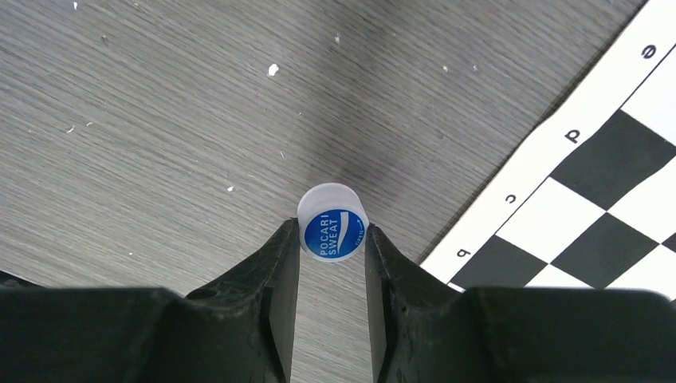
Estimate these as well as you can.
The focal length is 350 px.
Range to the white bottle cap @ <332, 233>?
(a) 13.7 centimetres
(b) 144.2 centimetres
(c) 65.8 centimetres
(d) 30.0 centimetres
(a)
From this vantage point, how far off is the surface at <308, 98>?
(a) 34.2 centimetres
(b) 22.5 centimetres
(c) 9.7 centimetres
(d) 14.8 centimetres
(d)
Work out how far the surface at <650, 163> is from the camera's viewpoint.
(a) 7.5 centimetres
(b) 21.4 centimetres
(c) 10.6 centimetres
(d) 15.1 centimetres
(d)
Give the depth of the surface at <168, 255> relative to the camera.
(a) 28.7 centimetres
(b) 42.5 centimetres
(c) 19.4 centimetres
(c)
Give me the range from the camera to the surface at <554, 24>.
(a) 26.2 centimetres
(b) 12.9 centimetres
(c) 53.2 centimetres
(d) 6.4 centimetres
(b)
